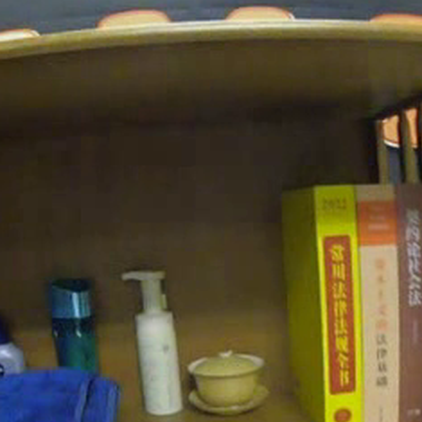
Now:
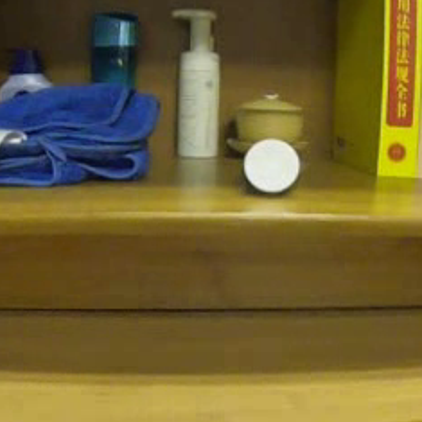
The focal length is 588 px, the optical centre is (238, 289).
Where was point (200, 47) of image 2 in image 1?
[153, 309]
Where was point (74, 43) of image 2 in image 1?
[35, 304]
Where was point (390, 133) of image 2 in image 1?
[335, 400]
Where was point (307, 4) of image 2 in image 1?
[253, 234]
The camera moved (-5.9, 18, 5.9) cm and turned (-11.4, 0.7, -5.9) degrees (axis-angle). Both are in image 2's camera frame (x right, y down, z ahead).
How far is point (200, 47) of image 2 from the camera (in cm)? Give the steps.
In image 1: (153, 309)
Lens distortion: too large to triangulate
Depth ≈ 59.3 cm
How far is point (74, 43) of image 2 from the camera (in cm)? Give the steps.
In image 1: (35, 304)
Lens distortion: too large to triangulate
Depth ≈ 60.6 cm
